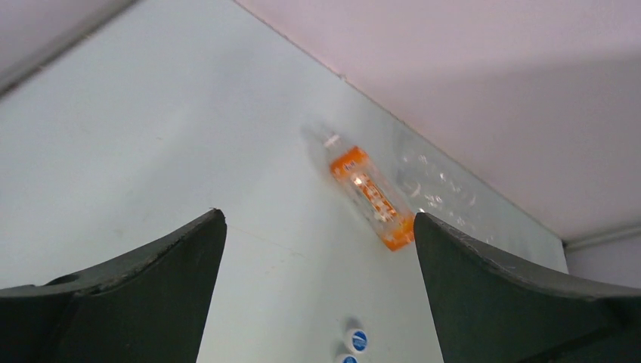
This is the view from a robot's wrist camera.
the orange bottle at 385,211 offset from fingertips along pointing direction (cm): 20.0
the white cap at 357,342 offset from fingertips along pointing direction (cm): 2.5
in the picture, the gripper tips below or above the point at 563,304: above
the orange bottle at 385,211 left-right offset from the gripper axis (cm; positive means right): +10.0
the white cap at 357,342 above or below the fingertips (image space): below
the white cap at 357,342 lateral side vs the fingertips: right
